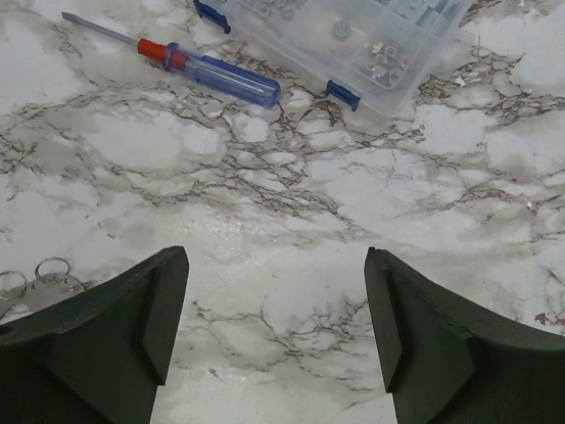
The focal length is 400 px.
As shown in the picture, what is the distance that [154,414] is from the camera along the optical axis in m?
0.311

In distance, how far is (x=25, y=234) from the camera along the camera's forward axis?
1.083 ft

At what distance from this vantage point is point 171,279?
13.4 cm

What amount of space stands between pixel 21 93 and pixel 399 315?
0.368 m

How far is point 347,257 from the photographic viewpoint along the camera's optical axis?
31.2cm

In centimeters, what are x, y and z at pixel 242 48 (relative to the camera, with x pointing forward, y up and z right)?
(33.4, 13.7, -3.3)

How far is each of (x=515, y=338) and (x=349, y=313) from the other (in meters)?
0.249

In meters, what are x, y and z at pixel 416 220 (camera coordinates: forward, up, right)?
(0.312, -0.006, 0.105)

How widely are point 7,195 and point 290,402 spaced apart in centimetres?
28.4

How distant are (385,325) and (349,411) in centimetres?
21.1

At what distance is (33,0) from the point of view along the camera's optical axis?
35.0 cm

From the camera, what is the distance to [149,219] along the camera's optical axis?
325 millimetres

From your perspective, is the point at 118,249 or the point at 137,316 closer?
the point at 137,316

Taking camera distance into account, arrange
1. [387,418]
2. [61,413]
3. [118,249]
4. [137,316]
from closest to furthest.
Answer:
1. [61,413]
2. [137,316]
3. [387,418]
4. [118,249]

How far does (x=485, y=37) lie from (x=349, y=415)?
1.054 ft

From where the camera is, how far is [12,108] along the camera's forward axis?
1.120 feet

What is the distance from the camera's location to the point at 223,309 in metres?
0.315

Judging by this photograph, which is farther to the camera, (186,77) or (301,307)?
(186,77)

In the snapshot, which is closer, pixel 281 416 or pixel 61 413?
pixel 61 413

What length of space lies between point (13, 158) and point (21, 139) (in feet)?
0.058

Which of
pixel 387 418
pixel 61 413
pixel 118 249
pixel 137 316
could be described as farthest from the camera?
pixel 118 249

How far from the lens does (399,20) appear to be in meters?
0.285

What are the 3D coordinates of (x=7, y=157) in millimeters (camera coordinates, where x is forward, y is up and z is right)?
(337, 45, -230)
